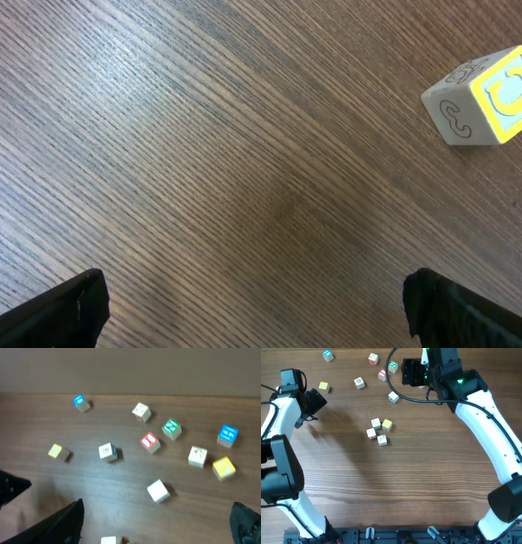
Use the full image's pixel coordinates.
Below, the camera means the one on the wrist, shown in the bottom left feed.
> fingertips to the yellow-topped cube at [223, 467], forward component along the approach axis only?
Estimated 8.1 inches.
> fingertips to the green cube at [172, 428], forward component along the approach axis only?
Estimated 11.4 inches.
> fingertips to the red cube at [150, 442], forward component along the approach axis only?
Estimated 10.9 inches.
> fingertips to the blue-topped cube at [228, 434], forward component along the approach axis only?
Estimated 9.8 inches.
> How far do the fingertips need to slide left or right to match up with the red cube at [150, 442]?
Close to 0.6 inches to the left.
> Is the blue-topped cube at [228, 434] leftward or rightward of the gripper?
Confirmed: right.
